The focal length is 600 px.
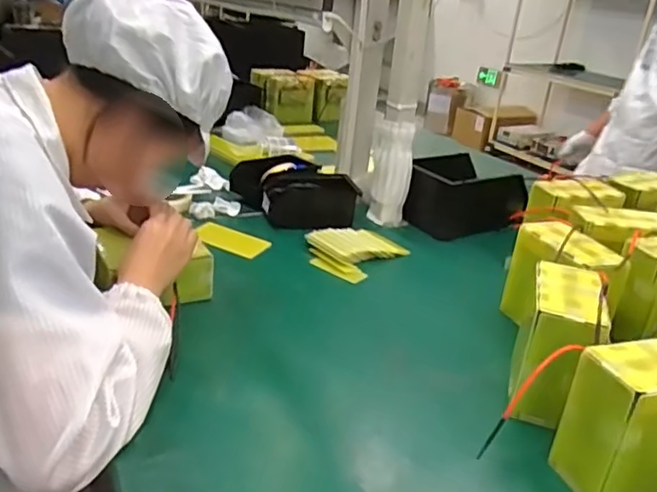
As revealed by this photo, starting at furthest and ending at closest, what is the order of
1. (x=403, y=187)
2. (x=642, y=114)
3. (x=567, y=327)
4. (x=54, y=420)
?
(x=642, y=114) → (x=403, y=187) → (x=567, y=327) → (x=54, y=420)

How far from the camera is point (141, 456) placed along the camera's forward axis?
1.917 feet

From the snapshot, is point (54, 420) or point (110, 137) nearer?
point (54, 420)

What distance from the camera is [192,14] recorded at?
2.570ft

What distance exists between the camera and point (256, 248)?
1049 mm

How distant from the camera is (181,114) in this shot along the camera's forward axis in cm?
77.1

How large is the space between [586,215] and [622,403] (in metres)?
0.454

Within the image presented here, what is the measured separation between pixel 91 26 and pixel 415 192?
0.700 metres

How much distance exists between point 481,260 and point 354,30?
1.613 feet

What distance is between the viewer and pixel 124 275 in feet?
2.445

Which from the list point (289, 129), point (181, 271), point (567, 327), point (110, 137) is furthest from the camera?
point (289, 129)

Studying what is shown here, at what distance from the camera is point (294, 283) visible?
0.953 metres

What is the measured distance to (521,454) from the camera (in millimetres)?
679

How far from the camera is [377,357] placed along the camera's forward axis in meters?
0.797

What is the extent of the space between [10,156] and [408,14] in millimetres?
716

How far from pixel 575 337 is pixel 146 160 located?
1.784ft

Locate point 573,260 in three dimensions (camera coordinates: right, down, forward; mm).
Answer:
(315, 19, 791)

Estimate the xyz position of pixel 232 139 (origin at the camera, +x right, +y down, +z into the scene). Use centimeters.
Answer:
(-27.3, -30.2, 169.4)

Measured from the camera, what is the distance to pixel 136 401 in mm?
616

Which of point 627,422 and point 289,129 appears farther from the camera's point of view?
point 289,129

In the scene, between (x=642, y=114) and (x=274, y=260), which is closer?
(x=274, y=260)

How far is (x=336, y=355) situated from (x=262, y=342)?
3.83 inches

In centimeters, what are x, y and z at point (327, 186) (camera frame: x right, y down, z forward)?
(-0.2, -11.1, 112.8)
